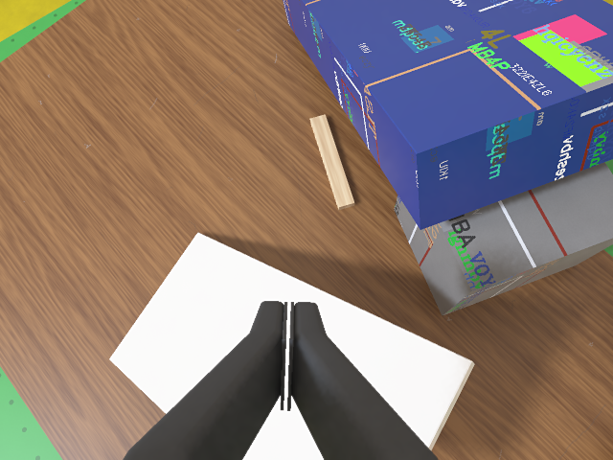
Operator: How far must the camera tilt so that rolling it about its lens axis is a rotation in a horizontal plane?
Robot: 19°
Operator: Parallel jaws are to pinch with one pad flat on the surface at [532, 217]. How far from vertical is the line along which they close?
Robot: 0°
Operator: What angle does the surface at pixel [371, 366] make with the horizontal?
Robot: 29°
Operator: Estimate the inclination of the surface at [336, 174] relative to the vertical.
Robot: 90°
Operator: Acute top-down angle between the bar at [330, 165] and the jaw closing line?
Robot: 73°
